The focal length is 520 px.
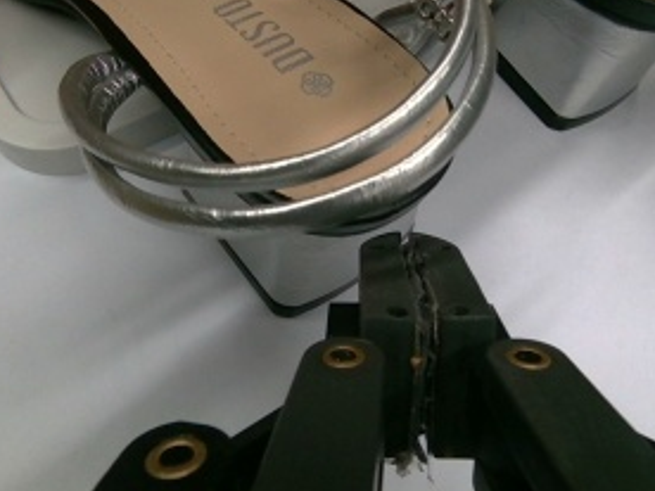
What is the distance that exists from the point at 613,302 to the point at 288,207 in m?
0.119

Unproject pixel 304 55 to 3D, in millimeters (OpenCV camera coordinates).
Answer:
(-5, -41, 112)

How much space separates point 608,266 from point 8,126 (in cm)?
17.8

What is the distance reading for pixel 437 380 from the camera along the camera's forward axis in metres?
0.076

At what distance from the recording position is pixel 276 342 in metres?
0.136

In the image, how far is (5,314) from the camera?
0.438 feet

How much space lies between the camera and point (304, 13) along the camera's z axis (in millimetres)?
120

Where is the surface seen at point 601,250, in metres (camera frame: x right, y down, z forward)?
(0.087, 0.001, 0.157)

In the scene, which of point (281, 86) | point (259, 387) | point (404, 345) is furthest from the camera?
point (259, 387)

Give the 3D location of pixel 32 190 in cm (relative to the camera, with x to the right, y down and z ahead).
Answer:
(-8.2, -1.5, 14.9)

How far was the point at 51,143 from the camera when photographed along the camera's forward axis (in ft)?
0.472

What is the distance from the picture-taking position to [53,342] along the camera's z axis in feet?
0.431

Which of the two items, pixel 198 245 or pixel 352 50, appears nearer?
pixel 352 50

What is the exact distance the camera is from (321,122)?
0.095m

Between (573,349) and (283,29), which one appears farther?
(573,349)

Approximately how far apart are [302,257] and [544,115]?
12.3cm

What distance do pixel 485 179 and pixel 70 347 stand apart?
12.9cm

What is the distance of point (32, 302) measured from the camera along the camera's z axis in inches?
5.32

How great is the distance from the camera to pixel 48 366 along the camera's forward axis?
0.129m

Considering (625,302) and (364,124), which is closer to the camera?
(364,124)

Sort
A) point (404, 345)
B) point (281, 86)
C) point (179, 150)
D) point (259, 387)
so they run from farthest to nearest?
point (179, 150)
point (259, 387)
point (281, 86)
point (404, 345)

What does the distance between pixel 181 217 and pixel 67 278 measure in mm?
73

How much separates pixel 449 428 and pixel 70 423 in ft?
0.304
